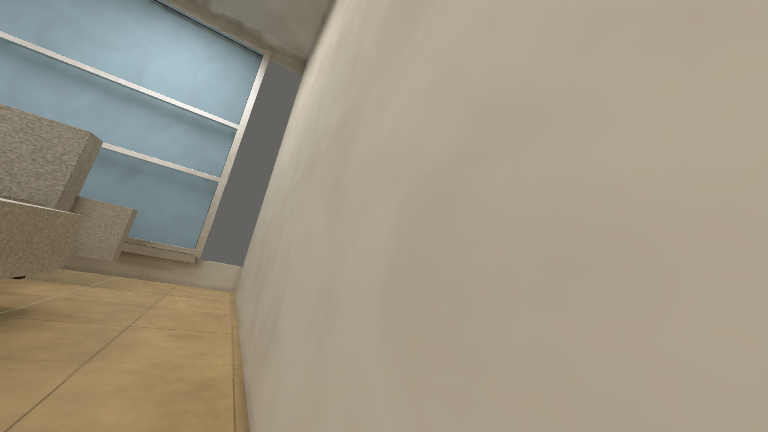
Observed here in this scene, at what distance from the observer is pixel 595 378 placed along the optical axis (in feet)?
0.52

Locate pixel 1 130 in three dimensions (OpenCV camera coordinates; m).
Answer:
(-2.421, -0.541, 1.712)

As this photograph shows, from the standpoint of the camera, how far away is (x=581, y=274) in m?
0.18

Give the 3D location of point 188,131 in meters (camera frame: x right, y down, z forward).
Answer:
(-2.134, -0.922, 2.953)

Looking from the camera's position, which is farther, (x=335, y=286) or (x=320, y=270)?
(x=320, y=270)

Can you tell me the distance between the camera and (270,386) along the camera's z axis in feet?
2.43

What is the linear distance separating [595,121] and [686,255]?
0.11 metres

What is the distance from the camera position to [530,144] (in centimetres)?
24.4

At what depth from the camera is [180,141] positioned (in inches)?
114.58

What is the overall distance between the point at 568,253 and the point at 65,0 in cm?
444.4

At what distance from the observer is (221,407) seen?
2.897 ft

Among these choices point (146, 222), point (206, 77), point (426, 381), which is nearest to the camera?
point (426, 381)

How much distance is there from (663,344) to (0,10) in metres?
4.52

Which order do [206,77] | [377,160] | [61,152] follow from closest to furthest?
[377,160], [61,152], [206,77]

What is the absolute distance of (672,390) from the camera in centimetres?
13.3

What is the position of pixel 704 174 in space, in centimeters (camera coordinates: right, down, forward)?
(17.2, -2.2, 14.5)

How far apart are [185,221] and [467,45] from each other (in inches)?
132.12

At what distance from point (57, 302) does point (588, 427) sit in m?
2.42

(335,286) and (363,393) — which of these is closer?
(363,393)

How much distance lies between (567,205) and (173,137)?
3680 millimetres

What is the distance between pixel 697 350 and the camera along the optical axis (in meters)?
0.13

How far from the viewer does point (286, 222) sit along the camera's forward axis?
1.30m
